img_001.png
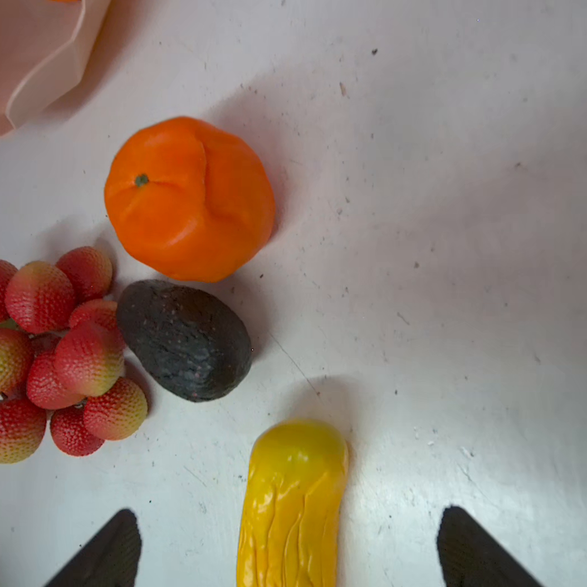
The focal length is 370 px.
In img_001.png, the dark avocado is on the left.
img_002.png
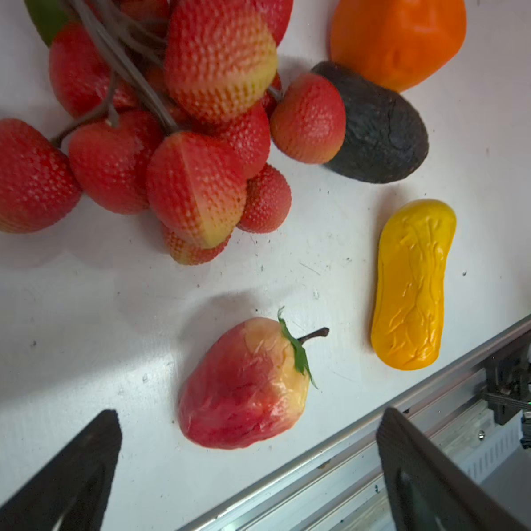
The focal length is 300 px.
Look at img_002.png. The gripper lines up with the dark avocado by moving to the right.
